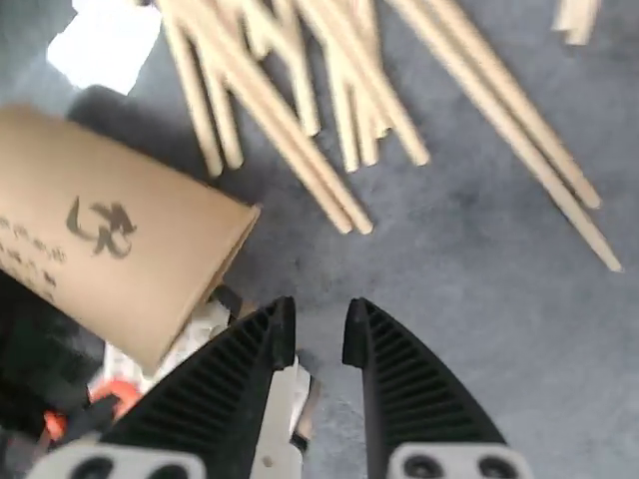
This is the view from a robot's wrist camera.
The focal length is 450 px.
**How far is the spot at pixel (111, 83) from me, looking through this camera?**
17.2 centimeters

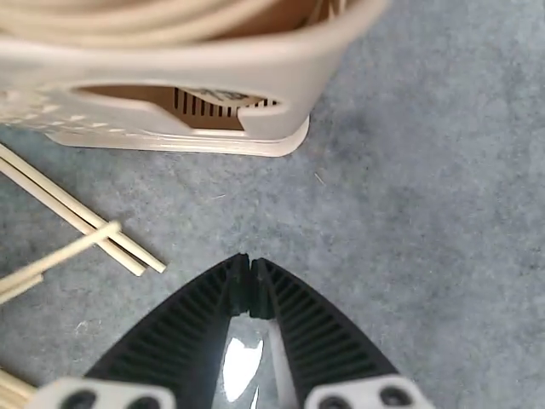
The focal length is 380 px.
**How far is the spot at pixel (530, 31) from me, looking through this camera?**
20.9 centimeters

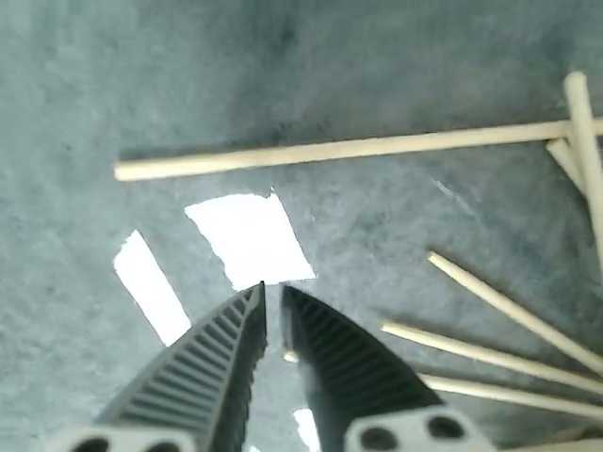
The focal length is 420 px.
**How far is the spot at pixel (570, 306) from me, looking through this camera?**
18.7 centimeters

